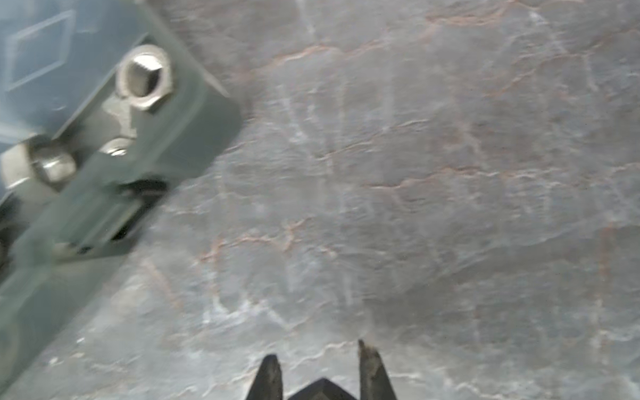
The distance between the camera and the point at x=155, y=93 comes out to 13.8 cm.
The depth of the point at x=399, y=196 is 13.4 cm.
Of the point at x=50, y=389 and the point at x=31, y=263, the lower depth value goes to the point at x=31, y=263.
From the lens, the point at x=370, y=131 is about 13.6 cm away.
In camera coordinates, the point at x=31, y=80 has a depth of 13.0 cm.
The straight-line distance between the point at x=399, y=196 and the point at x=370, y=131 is 2.5 cm.
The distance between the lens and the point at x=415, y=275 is 13.2 cm.
